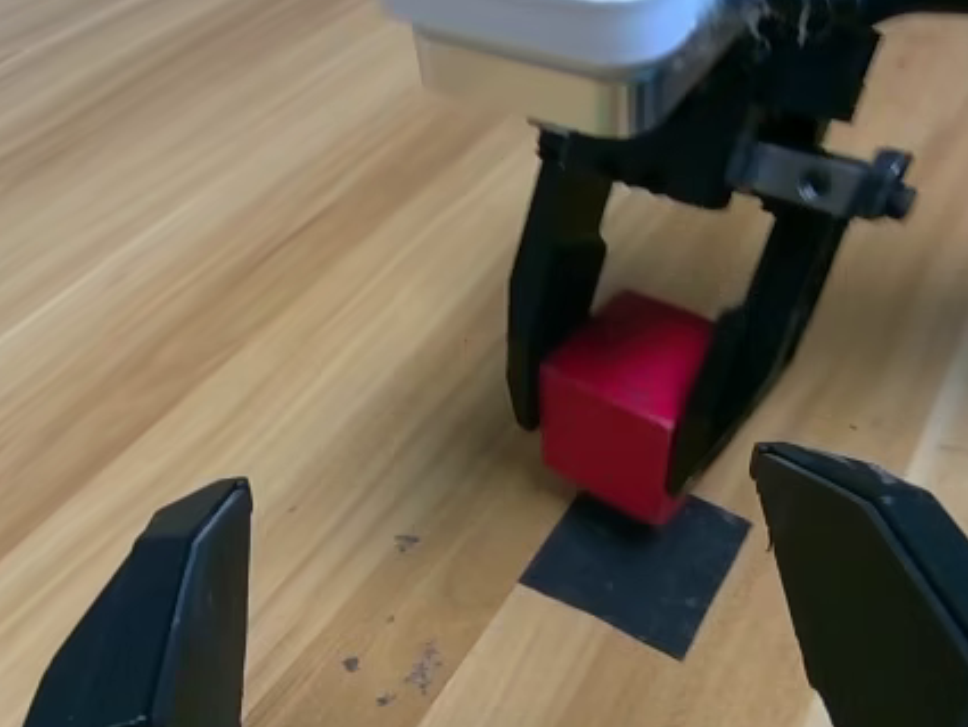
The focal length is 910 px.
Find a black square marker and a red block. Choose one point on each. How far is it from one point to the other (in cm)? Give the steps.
Black square marker: at (650, 566), depth ≈ 25.7 cm
Red block: at (622, 404), depth ≈ 22.7 cm
Difference in the image plane ≈ 4.7 cm
Depth difference = 25.7 − 22.7 = 3.0 cm
Distance = √(difference in the image plane² + depth difference²) = √(4.7² + 3.0²) = 5.6 cm
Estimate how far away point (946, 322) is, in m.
0.319
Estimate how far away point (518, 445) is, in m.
0.292
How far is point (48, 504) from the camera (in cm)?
28.4
